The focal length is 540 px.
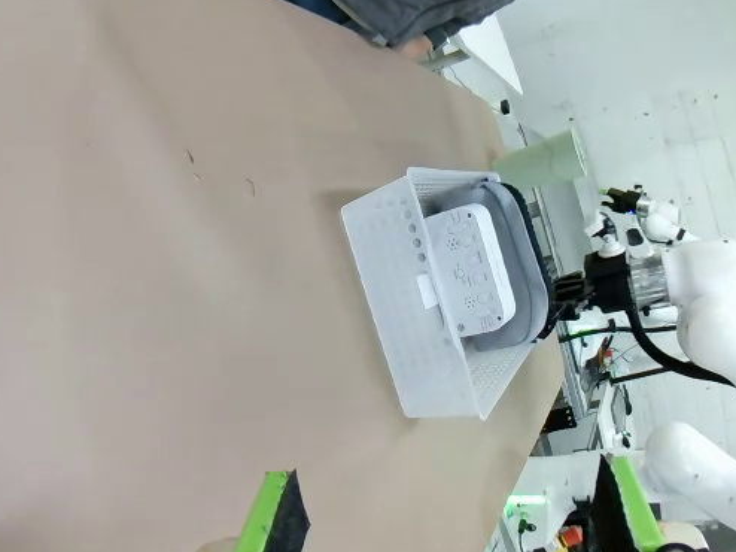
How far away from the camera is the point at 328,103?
48.8 centimetres

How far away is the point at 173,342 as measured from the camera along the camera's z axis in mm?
277

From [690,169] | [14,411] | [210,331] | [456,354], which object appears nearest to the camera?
[14,411]

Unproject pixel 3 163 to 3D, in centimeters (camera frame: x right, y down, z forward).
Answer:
(-17.1, -5.5, 21.0)

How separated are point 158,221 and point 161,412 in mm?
105

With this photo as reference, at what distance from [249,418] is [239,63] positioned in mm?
260

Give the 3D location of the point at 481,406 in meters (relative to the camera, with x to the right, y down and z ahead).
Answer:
(0.095, 0.109, 0.437)

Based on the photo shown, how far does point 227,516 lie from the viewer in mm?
271

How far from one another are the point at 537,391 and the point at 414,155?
444mm

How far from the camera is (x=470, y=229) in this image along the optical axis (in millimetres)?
556

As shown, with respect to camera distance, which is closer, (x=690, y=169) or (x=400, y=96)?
(x=400, y=96)

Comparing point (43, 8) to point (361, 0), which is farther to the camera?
point (361, 0)

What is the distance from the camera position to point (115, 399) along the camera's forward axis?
236mm

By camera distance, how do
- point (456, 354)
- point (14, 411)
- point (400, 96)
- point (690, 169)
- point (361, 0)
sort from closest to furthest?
point (14, 411), point (456, 354), point (361, 0), point (400, 96), point (690, 169)

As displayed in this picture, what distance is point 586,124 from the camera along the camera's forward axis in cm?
295.8

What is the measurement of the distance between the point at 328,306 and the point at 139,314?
0.17 meters

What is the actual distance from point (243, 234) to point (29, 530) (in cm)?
22.3

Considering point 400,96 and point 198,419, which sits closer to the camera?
point 198,419

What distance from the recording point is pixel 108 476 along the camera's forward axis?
21.9 centimetres

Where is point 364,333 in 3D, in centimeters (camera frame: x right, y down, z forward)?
(-0.3, 4.7, 44.0)

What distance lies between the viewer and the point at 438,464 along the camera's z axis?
0.49 meters

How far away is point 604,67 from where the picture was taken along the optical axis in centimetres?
282.8

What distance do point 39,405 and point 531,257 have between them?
507 millimetres
